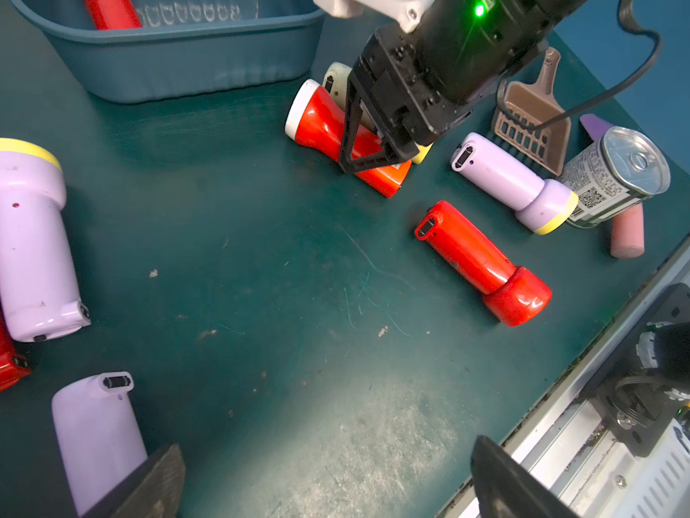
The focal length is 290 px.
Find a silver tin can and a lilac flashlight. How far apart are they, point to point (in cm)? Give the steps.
Silver tin can: pixel (619, 171), depth ≈ 26.1 cm
Lilac flashlight: pixel (544, 202), depth ≈ 26.9 cm
Difference in the image plane ≈ 6.6 cm
Depth difference = 26.9 - 26.1 = 0.8 cm
Distance = sqrt(difference in the image plane^2 + depth difference^2) = sqrt(6.6^2 + 0.8^2) = 6.6 cm
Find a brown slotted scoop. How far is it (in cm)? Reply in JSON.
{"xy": [532, 105], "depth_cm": 33.5}
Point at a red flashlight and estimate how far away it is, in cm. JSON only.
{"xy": [515, 292], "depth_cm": 23.5}
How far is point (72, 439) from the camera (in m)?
0.156
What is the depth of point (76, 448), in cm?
15.5
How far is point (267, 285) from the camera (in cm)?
23.2
